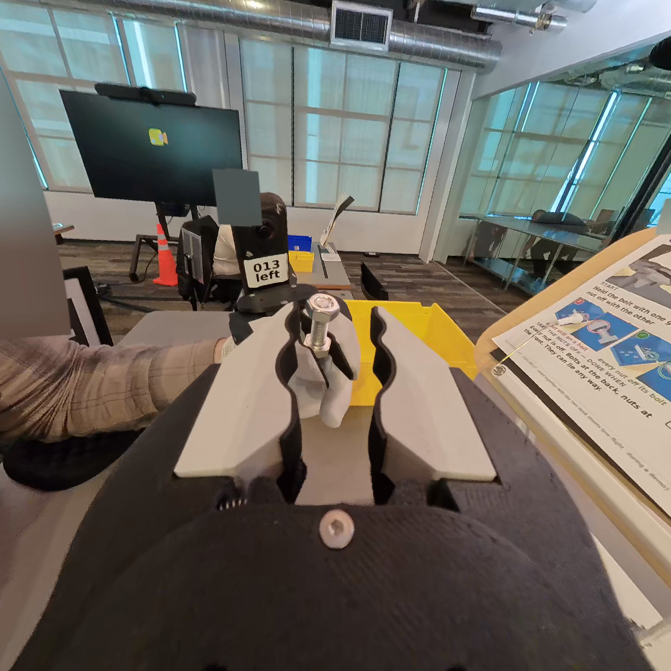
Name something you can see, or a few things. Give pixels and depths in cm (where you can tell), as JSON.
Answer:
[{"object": "yellow bin", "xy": [417, 337]}, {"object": "nut", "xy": [322, 309], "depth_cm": 15.7}]

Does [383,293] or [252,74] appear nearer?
[383,293]

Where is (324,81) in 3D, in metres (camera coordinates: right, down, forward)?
(-0.166, -3.705, 4.108)

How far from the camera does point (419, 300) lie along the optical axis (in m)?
3.726

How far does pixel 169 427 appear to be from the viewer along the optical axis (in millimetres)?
72

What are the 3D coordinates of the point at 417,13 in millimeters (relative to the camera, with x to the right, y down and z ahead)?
(980, -3849, 3368)

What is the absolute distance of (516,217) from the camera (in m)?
4.896

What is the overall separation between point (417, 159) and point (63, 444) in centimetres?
568.8

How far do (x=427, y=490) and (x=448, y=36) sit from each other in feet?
16.967

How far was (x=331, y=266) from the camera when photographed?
2.389 m

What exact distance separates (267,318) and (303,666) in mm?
196

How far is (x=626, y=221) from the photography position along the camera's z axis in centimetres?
125.4

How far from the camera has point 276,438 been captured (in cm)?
6.9

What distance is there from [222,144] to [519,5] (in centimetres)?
301.9

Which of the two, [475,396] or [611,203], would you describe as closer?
[475,396]

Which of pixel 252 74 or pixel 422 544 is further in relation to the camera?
pixel 252 74

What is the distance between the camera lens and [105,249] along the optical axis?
4506 mm

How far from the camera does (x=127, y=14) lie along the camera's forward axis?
3088 mm
